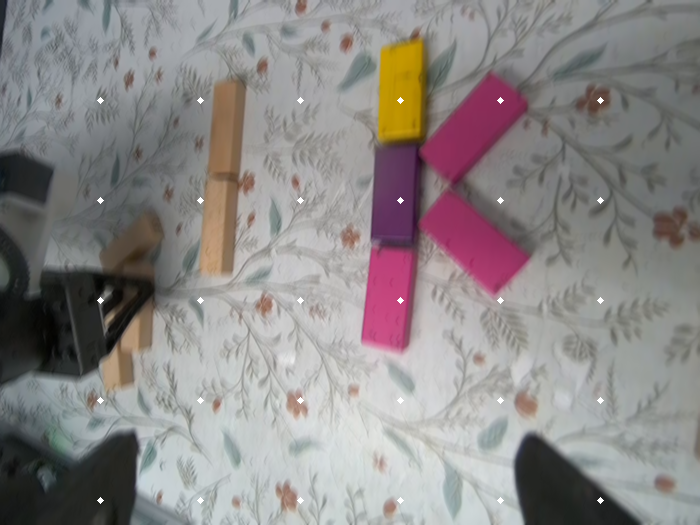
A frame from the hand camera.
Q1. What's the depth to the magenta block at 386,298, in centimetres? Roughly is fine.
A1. 25 cm

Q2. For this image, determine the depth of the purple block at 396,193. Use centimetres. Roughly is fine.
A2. 25 cm

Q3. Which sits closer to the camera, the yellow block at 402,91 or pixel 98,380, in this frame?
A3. the yellow block at 402,91

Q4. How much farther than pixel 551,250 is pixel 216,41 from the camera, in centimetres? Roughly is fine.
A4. 11 cm

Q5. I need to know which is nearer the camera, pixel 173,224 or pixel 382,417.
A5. pixel 382,417

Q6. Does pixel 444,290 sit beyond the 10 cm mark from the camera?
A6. yes

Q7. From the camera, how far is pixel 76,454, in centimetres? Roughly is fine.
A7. 39 cm

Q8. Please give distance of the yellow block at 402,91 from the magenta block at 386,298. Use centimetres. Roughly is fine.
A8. 13 cm

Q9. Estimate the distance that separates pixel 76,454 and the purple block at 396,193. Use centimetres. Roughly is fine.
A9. 42 cm

